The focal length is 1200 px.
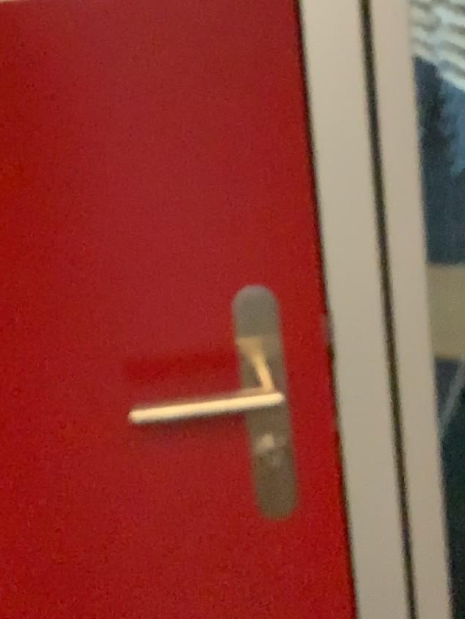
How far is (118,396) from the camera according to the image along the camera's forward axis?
3.55 feet

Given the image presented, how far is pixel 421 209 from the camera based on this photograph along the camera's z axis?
277 centimetres

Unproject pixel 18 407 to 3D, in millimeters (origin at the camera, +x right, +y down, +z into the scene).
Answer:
(-188, 85, 1073)

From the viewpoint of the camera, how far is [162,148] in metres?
1.00

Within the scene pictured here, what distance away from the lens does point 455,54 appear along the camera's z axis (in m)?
3.03

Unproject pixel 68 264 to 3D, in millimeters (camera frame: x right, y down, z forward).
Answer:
(-140, -39, 1024)

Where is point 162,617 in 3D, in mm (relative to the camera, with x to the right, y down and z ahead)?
(-67, 288, 1181)

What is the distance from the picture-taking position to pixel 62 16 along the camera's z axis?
0.94 metres

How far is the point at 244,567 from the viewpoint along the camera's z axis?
3.85 ft

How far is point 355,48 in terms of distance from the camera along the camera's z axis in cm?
98

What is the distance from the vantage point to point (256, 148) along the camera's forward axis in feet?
3.30

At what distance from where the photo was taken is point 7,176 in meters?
0.99
